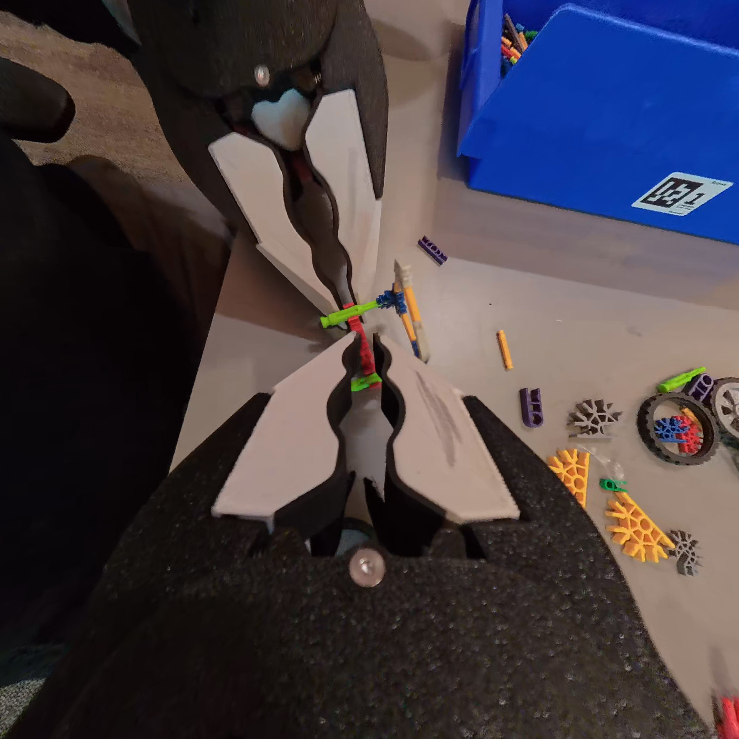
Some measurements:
The z-distance from the camera to point 285,364 is eighteen centimetres.
The vector from point 285,364 to point 188,202 has a length of twenty-eight centimetres.
Point 449,447 appears at a camera distance of eight centimetres.
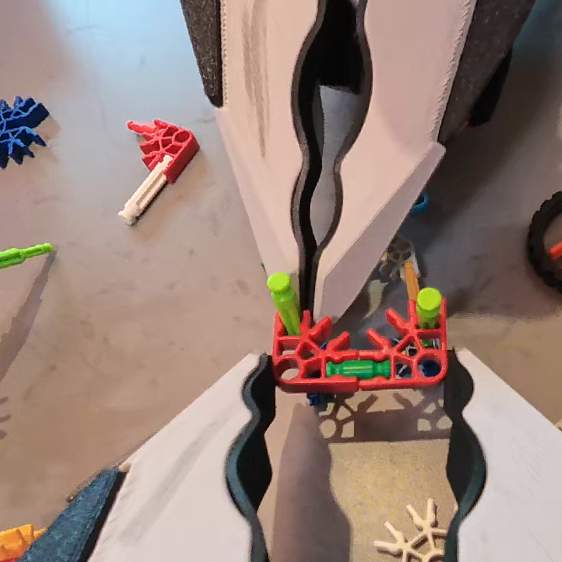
The z-distance from the camera to point 58,421 is nineteen centimetres.
The vector from point 538,385 to point 551,486 has a length of eight centimetres.
Point 538,385 appears at a camera distance of fifteen centimetres.
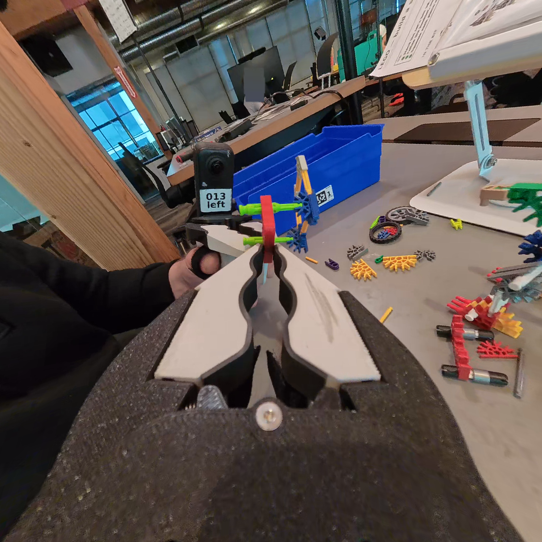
The z-distance from the camera to point 63,90 is four hundred forty-four centimetres.
The vector from point 11,511 to point 63,90 has a length of six hundred eighty-five centimetres.
Point 11,511 appears at a camera distance of fifteen centimetres.
